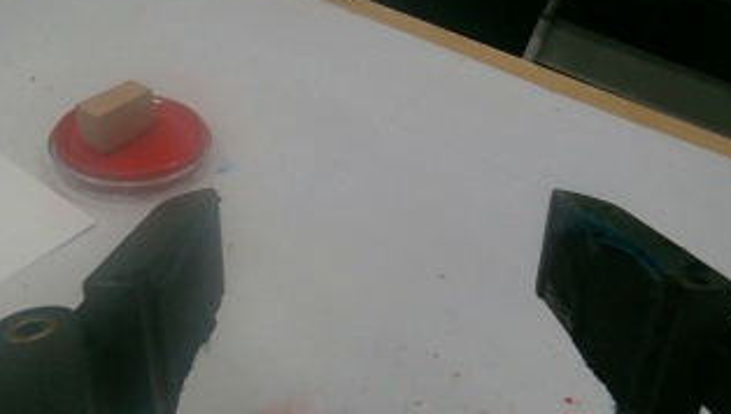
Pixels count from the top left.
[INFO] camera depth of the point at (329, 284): 23.1 centimeters
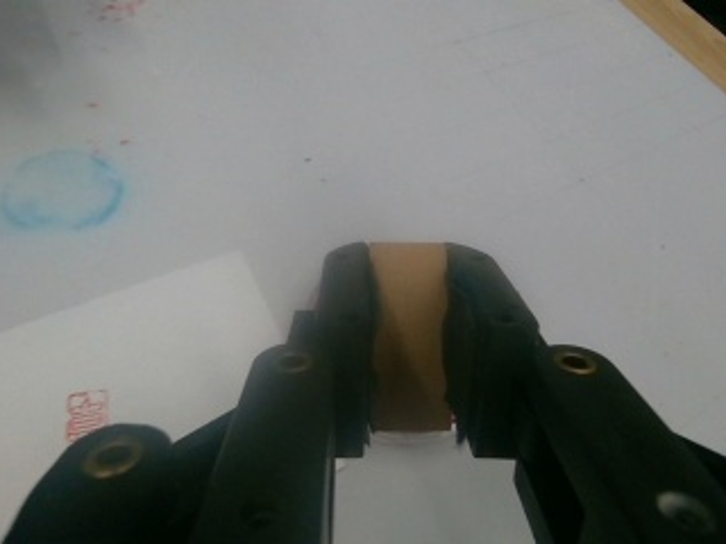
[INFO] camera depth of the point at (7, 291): 19.2 centimeters
